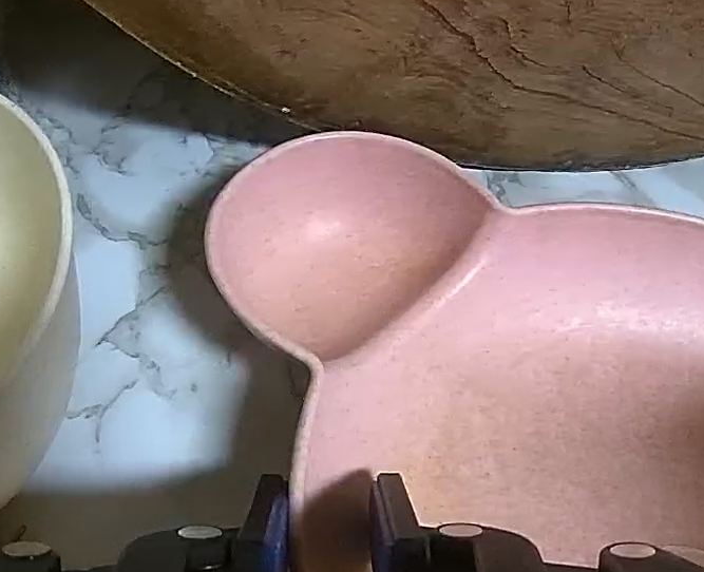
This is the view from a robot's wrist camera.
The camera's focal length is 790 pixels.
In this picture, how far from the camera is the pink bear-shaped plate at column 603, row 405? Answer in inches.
7.9
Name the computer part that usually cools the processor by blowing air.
A cooling fan.
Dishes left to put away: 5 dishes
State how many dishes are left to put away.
There are 5 dishes left to put away.
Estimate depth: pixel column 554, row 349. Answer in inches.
8.0
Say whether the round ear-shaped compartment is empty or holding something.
The round ear-shaped compartment is empty.
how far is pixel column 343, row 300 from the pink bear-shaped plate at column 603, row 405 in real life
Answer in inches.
2.9
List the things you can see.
I can see a pink plate with a rounded ear section, part of a cream bowl, a brown wooden object, a marbled surface and the gripper's dark fingers.
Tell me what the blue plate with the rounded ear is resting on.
The plate is pink; it's on a marbled surface.
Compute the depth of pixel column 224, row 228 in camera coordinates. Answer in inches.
7.3
